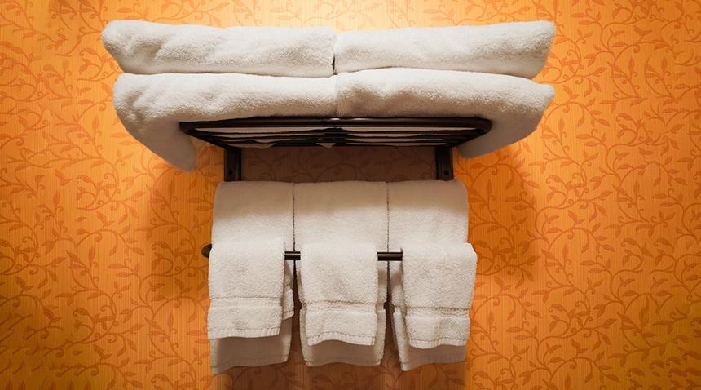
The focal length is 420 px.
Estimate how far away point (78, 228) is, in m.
0.908
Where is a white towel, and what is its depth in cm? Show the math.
Location: (219, 48)
Edges: (103, 43), (332, 53)
Size in pixels = √((332 − 103)² + (53 − 43)²) = 229 px
Physical size ≈ 35.3 cm
Depth = focal length × physical size / size in pixels = 420 × 35.3 / 229 = 64.7 cm
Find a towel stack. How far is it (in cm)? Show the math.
Location: (314, 86)
Edges: (118, 79), (548, 86)
Size in pixels = √((548 − 118)² + (86 − 79)²) = 430 px
Physical size ≈ 66.4 cm
Depth = focal length × physical size / size in pixels = 420 × 66.4 / 430 = 64.9 cm
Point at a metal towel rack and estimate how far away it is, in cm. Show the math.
Location: (334, 136)
Edges: (182, 131), (488, 131)
Size in pixels = 488 − 182 = 306 px
Physical size ≈ 52.5 cm
Depth = focal length × physical size / size in pixels = 420 × 52.5 / 306 = 72.1 cm
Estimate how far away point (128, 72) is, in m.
0.657
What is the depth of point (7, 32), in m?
0.922
